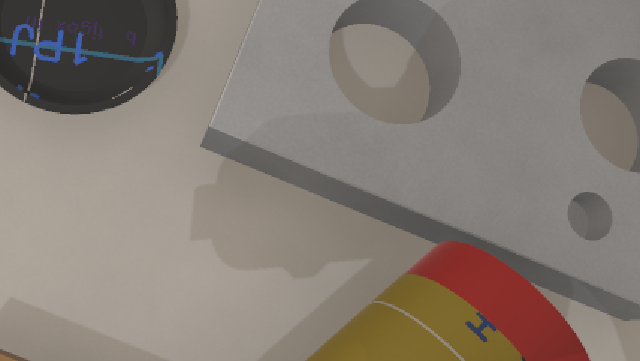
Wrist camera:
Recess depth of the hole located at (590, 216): 1.2 cm
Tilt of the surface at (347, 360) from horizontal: 59 deg
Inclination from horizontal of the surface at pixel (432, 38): 90 deg
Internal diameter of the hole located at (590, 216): 1.5 cm
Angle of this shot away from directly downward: 20 deg
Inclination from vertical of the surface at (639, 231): 90 deg
